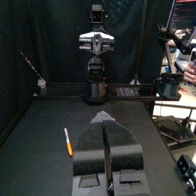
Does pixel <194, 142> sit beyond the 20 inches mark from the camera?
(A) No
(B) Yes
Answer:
B
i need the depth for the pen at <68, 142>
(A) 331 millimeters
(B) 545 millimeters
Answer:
B
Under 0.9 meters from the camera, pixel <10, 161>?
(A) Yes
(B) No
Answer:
A
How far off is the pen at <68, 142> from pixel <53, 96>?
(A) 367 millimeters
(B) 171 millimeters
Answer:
A
